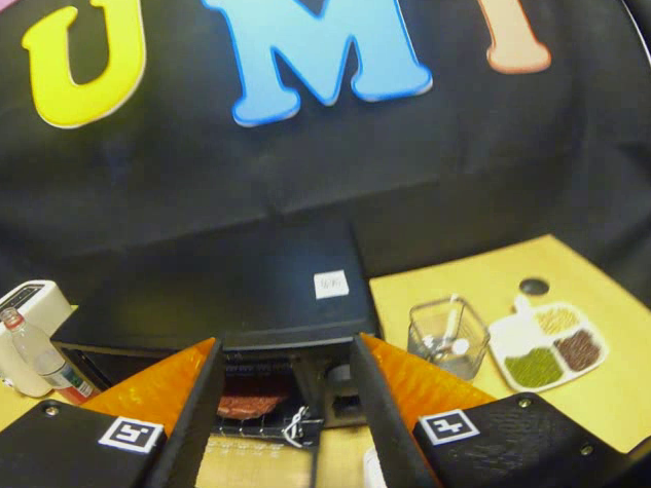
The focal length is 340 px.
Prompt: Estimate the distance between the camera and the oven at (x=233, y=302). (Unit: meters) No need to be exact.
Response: 0.28 metres

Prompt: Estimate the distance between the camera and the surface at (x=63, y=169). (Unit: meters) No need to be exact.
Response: 0.43 metres

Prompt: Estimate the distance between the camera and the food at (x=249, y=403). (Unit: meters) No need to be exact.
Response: 0.28 metres

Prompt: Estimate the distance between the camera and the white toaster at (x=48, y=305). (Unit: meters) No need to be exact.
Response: 0.37 metres

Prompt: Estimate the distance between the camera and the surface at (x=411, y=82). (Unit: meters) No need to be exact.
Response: 0.42 metres

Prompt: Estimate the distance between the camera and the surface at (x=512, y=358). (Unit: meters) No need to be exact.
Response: 0.33 metres

